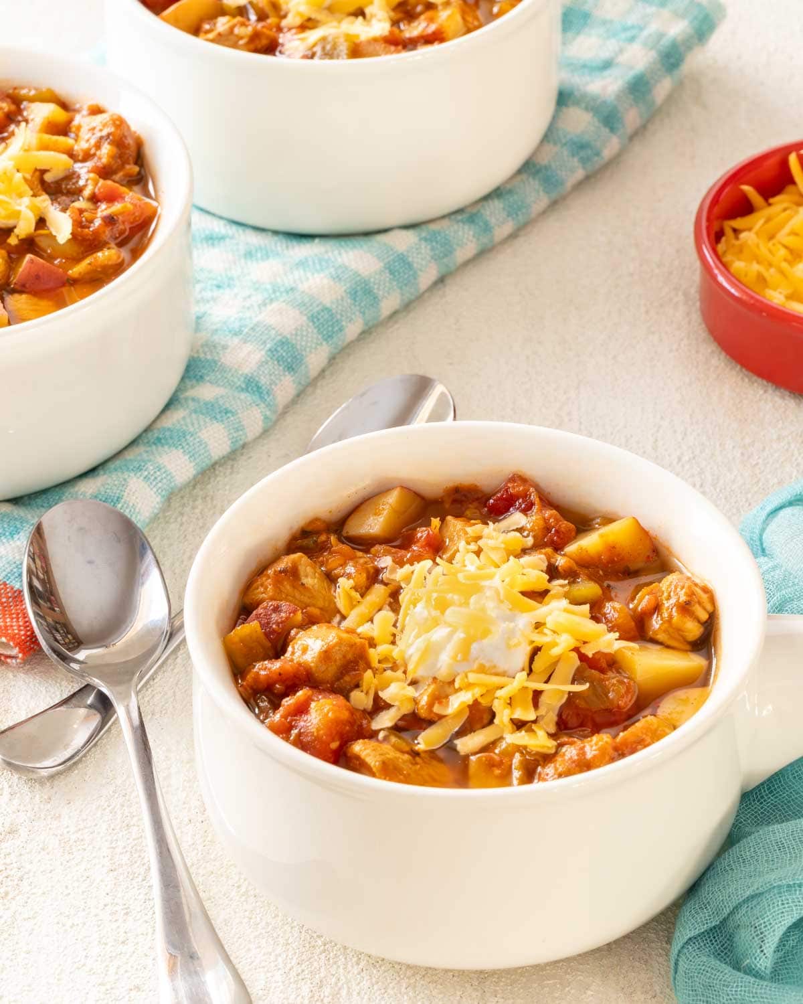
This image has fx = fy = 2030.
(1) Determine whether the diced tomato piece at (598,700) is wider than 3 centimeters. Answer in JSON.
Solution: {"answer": false}
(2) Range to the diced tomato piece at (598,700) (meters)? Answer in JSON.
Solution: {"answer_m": 0.458}
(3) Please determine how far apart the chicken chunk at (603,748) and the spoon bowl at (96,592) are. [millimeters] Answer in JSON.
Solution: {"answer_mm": 164}
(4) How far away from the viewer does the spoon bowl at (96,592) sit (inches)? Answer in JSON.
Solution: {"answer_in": 21.3}
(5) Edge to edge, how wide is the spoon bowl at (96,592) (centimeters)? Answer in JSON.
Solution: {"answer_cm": 3.6}
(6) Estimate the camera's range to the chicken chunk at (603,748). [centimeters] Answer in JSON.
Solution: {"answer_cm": 43.8}
